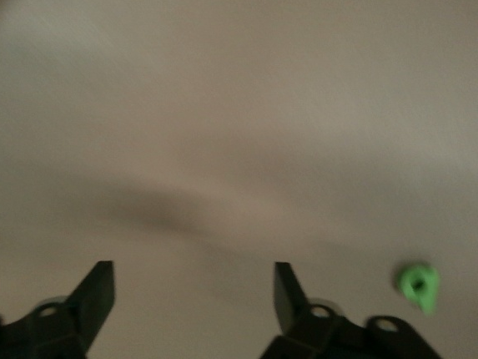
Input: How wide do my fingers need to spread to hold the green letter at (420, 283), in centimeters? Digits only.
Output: 2.9
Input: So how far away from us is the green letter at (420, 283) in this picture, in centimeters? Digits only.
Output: 23.0
